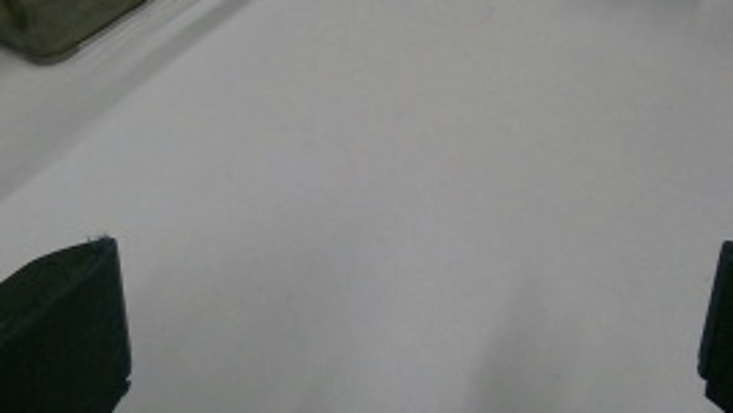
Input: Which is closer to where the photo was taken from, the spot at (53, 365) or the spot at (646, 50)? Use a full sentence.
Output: When the spot at (53, 365) and the spot at (646, 50) are compared by distance to the camera, the closer is the spot at (53, 365).
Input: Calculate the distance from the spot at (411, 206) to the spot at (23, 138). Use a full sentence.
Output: The spot at (411, 206) and the spot at (23, 138) sit about 4.9 inches from each other.
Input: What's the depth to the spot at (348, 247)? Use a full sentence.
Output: From the lens, the spot at (348, 247) is about 6.8 inches away.
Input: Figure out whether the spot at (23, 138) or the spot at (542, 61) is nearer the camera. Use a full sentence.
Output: Between the spot at (542, 61) and the spot at (23, 138), the one more in the foreground is the spot at (23, 138).
